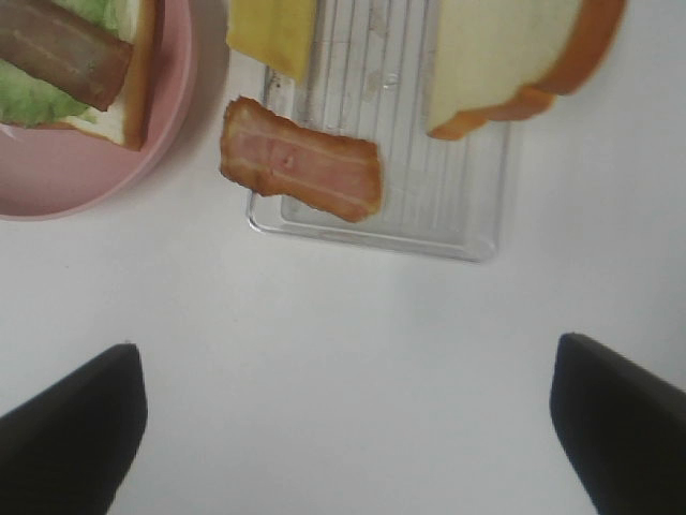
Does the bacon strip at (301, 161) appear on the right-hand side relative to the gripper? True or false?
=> false
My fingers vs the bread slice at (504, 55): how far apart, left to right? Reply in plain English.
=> In the left-right direction, the bread slice at (504, 55) is displaced from the claw by 7.5 cm right.
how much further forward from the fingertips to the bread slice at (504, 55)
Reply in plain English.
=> Only counting the approach direction, the bread slice at (504, 55) is forward of the fingertip plane by 15.1 cm.
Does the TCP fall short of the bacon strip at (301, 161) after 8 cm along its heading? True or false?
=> true
